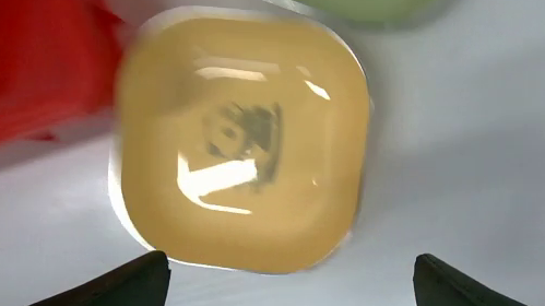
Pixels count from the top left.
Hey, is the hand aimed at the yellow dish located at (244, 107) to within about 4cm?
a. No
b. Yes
a
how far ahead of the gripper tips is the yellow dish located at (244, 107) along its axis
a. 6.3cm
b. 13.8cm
b
